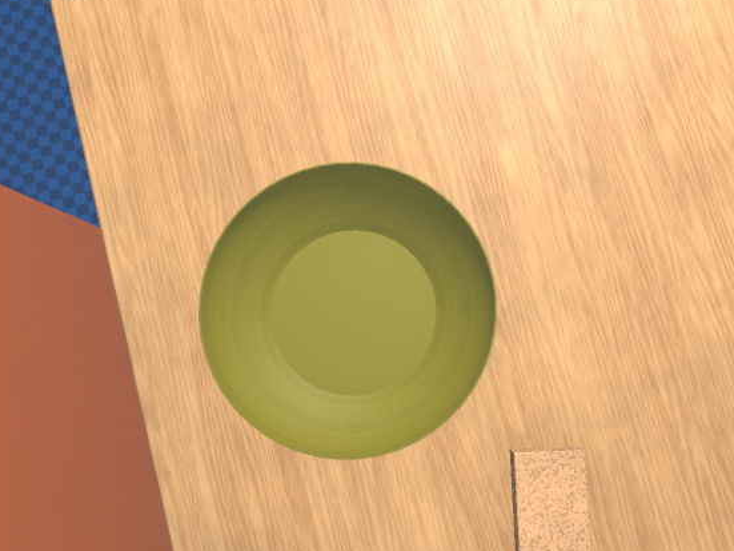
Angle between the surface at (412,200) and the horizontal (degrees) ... 50°
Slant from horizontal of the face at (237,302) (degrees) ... 43°
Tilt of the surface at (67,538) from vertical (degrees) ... 0°
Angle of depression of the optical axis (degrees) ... 82°
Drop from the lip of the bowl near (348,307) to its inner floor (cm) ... 4.2 centimetres
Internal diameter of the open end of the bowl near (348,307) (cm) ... 19.4 centimetres
